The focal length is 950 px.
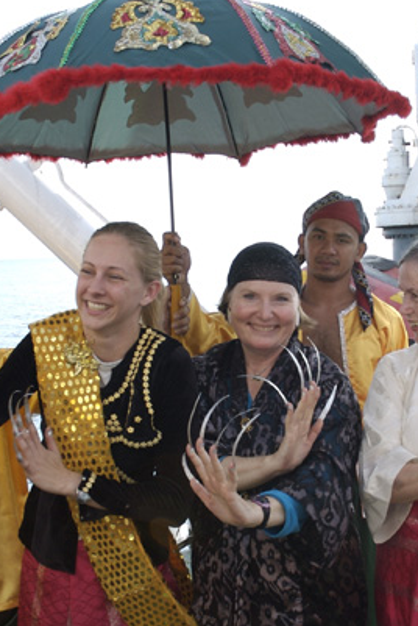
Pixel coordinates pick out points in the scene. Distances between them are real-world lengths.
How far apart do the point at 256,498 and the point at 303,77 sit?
959 millimetres

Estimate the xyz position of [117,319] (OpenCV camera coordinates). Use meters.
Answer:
(-0.23, 0.02, 2.40)

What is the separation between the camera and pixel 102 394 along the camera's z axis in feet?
7.89

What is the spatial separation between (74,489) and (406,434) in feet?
2.77

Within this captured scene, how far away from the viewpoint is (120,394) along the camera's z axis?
239 centimetres

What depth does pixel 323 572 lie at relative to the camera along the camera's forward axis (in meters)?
2.32

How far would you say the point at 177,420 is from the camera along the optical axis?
94.0 inches

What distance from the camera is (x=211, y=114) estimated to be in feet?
10.9

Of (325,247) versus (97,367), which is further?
(325,247)

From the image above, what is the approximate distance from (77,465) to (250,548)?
0.48 metres

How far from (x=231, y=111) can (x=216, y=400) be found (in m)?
1.25

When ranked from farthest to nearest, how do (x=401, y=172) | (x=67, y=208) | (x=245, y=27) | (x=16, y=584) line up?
(x=401, y=172)
(x=67, y=208)
(x=16, y=584)
(x=245, y=27)

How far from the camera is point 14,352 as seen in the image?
8.27 ft

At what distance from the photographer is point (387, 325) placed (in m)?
3.26

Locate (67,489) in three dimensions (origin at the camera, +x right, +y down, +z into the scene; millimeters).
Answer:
(-342, 428, 2293)

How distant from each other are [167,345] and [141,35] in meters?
0.77

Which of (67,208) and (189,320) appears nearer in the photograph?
(189,320)

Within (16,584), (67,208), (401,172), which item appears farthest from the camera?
(401,172)

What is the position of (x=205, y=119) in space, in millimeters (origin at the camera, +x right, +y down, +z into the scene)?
(-11, -661, 3327)

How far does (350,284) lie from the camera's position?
3.24m

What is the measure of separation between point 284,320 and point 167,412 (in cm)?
37

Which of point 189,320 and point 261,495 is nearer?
point 261,495

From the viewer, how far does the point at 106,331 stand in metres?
2.43
